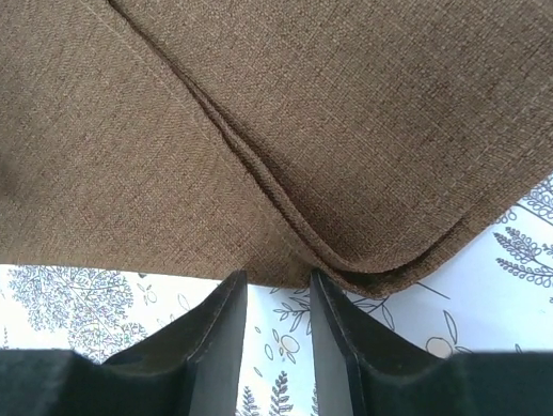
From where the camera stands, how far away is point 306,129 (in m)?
0.141

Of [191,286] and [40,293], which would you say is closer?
[191,286]

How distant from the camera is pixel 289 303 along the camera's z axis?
0.160 m

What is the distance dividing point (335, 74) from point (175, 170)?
0.233ft

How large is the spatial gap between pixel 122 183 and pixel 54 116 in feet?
0.138

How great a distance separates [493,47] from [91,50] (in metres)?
0.144

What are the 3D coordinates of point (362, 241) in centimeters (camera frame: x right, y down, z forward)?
(2.9, 1.1, 13.9)

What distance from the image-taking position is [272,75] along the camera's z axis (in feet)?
0.467

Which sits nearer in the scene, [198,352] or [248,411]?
[198,352]

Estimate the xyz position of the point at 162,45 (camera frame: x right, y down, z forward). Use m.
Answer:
(-0.042, -0.060, 0.158)

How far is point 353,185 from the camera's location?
0.451 ft

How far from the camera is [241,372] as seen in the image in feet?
0.581

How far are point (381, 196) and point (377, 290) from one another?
1.23 inches

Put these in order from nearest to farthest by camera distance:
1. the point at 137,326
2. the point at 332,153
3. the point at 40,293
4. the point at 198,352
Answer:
the point at 198,352 → the point at 332,153 → the point at 137,326 → the point at 40,293

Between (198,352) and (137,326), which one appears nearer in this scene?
(198,352)

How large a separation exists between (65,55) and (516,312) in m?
0.191

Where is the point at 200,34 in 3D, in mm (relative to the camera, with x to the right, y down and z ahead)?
(-27, -61, 150)

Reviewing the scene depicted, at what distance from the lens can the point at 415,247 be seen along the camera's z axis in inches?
5.17

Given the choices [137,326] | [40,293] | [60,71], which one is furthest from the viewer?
[40,293]

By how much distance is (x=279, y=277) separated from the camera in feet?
0.505

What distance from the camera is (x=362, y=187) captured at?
136mm

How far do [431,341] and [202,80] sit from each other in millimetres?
122

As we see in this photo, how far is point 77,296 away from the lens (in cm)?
21.4
